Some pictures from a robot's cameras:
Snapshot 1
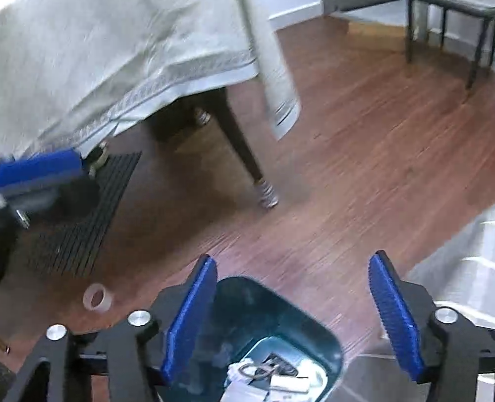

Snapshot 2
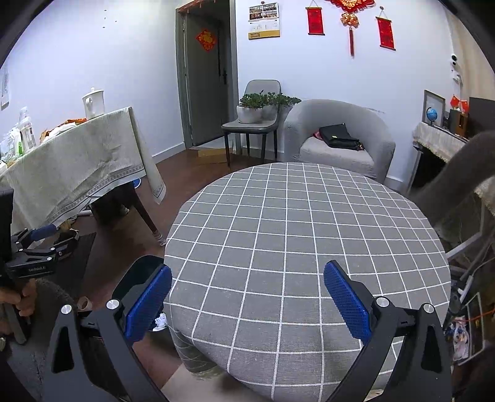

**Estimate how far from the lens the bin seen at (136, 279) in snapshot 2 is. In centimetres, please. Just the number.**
50.5

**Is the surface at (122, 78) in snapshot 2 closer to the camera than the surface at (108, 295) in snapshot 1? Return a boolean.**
false

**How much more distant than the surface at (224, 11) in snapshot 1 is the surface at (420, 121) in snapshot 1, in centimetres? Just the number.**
55.0

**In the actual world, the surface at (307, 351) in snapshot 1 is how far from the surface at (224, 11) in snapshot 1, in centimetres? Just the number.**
65.2

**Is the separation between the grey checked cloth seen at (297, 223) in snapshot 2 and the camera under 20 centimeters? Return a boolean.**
false

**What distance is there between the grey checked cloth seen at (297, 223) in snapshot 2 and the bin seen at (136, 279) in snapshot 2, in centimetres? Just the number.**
52.7

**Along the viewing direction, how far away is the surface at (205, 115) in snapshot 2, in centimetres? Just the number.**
244.4

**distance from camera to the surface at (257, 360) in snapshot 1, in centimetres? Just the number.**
59.3

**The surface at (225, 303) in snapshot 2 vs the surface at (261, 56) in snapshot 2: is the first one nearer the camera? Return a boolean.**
true

